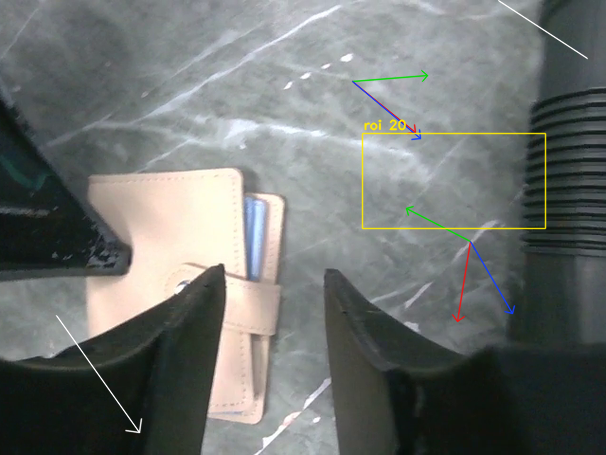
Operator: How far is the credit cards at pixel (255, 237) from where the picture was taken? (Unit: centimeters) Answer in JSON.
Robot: {"answer_cm": 18.1}
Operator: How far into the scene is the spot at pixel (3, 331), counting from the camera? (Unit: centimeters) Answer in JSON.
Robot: {"answer_cm": 18.9}
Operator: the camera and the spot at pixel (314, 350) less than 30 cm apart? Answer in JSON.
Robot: {"answer": true}
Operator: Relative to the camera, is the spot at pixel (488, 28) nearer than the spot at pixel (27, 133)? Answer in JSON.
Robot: {"answer": false}
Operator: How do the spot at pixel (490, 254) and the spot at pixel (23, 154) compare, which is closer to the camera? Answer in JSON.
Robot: {"answer": "spot at pixel (23, 154)"}
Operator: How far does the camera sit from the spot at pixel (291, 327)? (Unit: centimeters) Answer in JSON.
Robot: {"answer_cm": 19.0}
